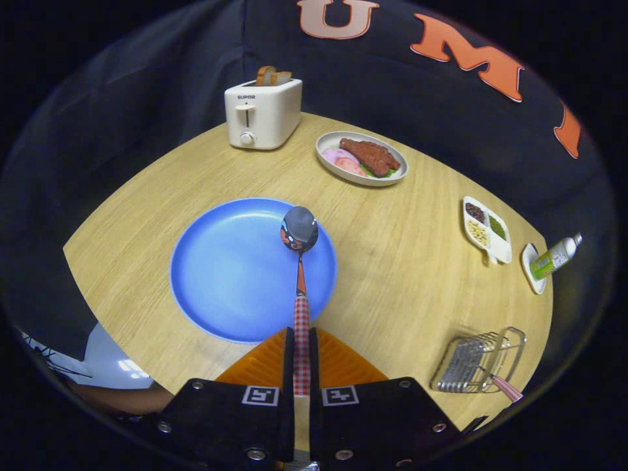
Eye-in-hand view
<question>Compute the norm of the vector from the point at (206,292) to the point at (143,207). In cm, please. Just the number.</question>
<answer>25.2</answer>
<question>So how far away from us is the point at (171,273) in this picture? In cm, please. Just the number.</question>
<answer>20.5</answer>
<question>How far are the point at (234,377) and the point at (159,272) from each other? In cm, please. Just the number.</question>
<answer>24.4</answer>
